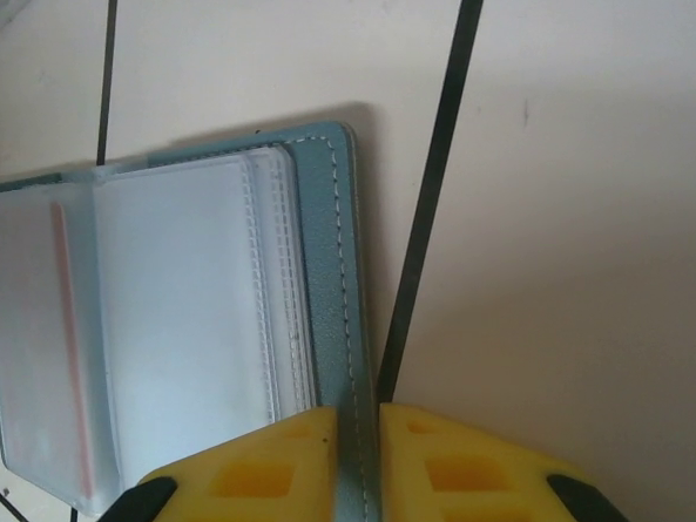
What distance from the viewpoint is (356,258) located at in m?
0.09

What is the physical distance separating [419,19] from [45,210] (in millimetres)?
114

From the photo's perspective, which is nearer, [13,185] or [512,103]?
[512,103]

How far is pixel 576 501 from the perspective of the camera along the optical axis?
0.06 m

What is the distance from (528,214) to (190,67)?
8.6 centimetres

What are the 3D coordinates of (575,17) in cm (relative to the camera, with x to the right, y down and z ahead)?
(3.5, -3.7, 7.0)

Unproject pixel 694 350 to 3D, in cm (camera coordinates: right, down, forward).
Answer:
(5.0, 1.3, 6.7)

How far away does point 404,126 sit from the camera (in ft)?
0.28

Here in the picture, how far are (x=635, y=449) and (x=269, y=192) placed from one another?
0.08 meters

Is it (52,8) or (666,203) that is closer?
(666,203)

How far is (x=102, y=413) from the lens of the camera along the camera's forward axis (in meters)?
0.13

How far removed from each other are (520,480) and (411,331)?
0.109 feet

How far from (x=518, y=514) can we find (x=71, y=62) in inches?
6.19

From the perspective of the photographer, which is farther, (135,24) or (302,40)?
(135,24)

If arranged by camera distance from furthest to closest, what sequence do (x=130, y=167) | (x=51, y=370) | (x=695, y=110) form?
1. (x=51, y=370)
2. (x=130, y=167)
3. (x=695, y=110)

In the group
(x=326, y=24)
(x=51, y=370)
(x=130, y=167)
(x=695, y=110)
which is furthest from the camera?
(x=51, y=370)

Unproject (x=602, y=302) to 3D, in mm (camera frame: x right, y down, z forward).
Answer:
(40, 6, 72)

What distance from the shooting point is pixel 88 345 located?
12.8cm

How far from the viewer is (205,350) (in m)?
0.11

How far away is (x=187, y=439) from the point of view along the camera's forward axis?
4.42 inches

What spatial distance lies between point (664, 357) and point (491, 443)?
0.03 m

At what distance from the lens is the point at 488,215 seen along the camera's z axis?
8.0 centimetres

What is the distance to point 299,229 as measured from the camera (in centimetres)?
9.2
